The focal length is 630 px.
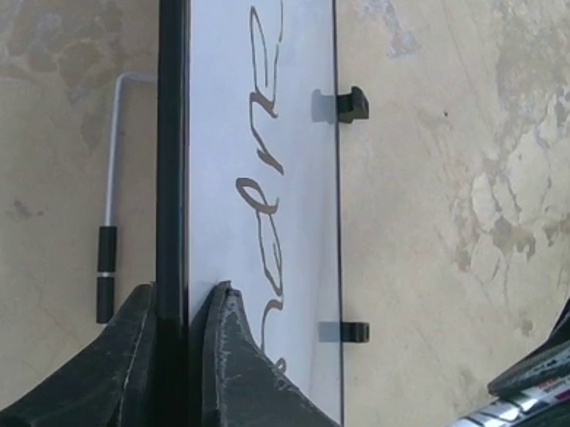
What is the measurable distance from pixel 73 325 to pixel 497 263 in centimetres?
32.7

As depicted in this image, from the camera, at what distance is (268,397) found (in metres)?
0.09

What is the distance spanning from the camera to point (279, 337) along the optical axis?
0.20 metres

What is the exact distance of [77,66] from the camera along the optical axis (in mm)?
359

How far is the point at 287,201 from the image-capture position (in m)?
0.22

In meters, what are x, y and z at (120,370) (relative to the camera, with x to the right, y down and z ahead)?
(-0.025, 0.024, 0.092)

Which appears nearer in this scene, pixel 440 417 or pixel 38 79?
pixel 38 79

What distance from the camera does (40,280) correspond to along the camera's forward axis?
33.9cm

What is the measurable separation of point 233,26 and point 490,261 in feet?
1.28

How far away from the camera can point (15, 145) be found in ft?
1.11

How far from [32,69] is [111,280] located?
0.428 feet

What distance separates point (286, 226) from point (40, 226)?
0.605 feet

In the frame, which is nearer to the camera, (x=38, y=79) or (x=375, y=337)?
(x=38, y=79)

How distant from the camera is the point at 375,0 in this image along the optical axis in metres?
0.47

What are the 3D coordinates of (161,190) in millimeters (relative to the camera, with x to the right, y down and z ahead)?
(-25, -5, 123)

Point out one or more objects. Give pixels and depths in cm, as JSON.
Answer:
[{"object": "whiteboard", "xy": [277, 18], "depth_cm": 21.4}, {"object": "thin metal stand rod", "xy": [111, 178], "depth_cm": 36.3}]

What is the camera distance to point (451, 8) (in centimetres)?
50.7

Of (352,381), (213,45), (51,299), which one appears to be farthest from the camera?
(352,381)
